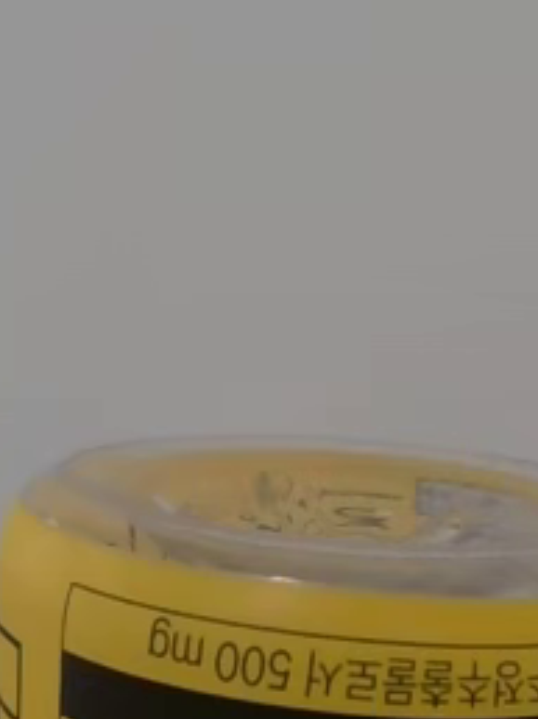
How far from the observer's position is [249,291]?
0.925 feet

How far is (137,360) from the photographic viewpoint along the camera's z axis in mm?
305

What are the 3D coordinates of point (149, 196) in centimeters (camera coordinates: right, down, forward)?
(-3.2, -4.3, 29.4)

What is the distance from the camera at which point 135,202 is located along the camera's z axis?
297mm

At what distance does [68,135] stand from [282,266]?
2.99 inches

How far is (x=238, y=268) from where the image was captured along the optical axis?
0.28 metres

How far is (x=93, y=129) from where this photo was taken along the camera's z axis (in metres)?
0.30

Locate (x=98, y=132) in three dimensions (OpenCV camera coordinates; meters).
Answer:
(-0.046, -0.061, 0.300)

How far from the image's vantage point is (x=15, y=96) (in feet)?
1.03

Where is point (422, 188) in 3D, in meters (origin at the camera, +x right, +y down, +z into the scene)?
(0.035, -0.039, 0.253)

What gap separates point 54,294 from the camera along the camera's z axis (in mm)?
317

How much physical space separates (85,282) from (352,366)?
0.283 ft

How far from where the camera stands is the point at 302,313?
274 mm

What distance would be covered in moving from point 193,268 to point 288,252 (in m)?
0.03

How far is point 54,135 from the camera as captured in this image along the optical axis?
0.31 m

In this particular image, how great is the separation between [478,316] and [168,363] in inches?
3.58
